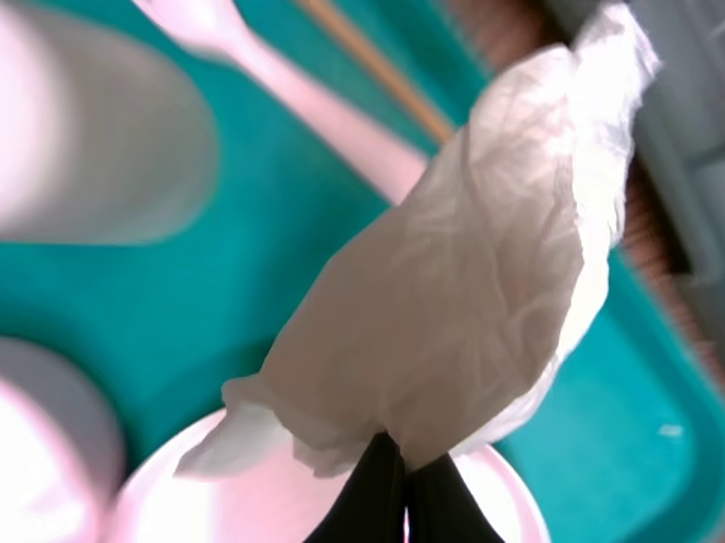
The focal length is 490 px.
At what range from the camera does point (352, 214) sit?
199 mm

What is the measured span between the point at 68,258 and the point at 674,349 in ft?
0.820

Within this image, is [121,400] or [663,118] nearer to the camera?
[663,118]

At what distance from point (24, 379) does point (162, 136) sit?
9.7 cm

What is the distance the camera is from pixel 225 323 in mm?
208

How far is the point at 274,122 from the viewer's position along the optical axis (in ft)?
0.639

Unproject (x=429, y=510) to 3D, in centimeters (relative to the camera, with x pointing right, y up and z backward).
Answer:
(0.9, -3.0, -6.1)

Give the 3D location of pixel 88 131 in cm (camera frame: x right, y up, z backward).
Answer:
(-6.9, 3.5, -13.0)

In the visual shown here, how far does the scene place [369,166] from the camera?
0.188m

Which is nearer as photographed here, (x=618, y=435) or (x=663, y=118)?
(x=663, y=118)

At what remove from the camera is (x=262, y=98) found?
0.634 feet

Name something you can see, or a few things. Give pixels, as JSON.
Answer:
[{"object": "crumpled white napkin", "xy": [481, 287]}]

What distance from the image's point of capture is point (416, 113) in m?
0.191

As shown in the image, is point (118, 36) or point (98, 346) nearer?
point (118, 36)

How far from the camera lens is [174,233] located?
8.01 inches

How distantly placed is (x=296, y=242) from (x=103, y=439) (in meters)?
0.107

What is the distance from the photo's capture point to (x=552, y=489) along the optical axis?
21.7 centimetres

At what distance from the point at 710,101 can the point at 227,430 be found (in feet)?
0.646
